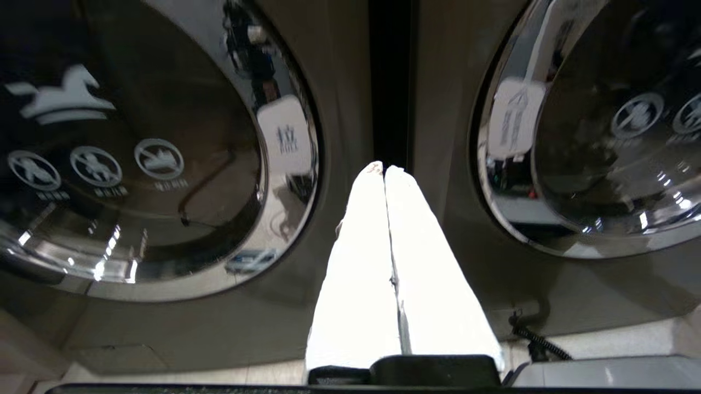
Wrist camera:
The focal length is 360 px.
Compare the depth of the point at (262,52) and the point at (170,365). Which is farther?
The point at (170,365)
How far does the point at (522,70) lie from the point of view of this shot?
Approx. 43.6 cm
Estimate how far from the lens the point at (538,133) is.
Approx. 49.2 cm
